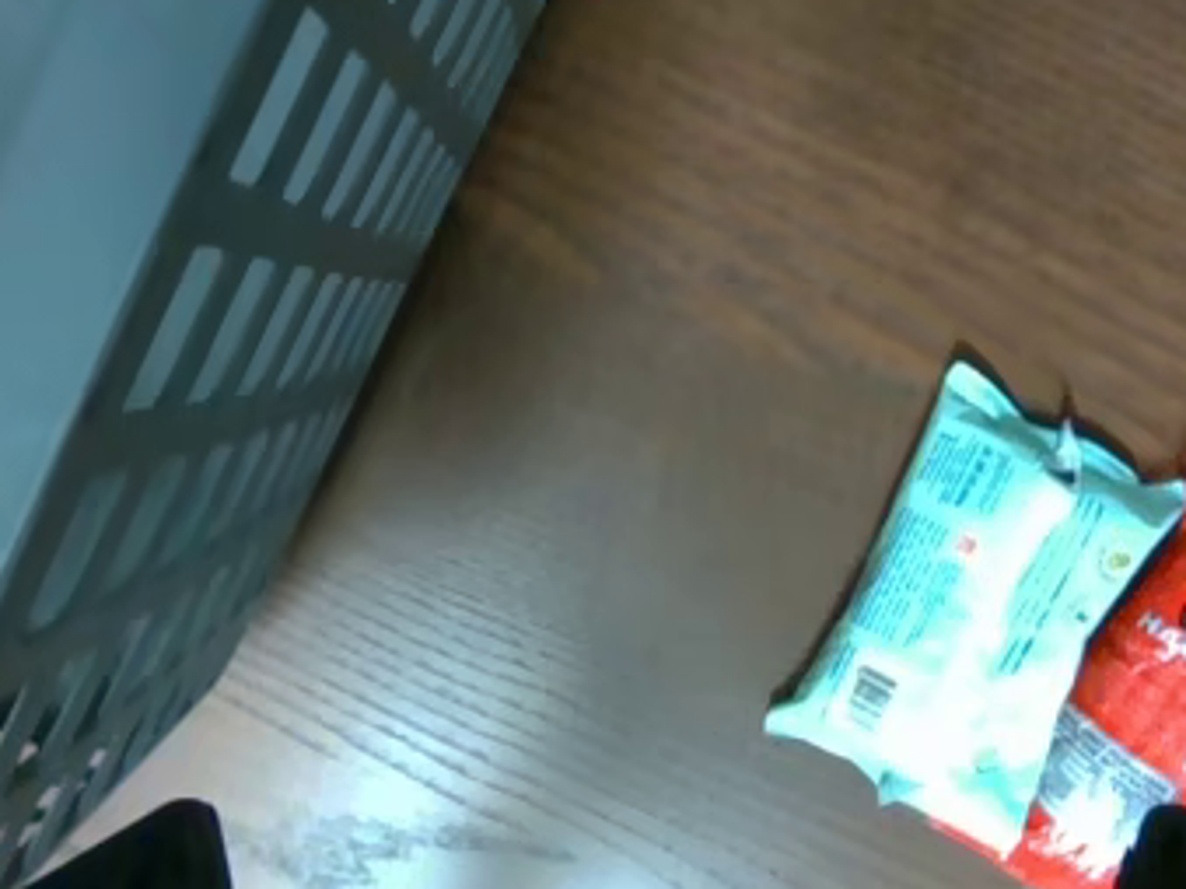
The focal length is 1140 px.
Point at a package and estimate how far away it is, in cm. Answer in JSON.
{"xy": [1026, 523], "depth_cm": 34.5}
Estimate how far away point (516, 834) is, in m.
0.385
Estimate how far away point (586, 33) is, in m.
0.362
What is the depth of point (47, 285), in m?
0.101
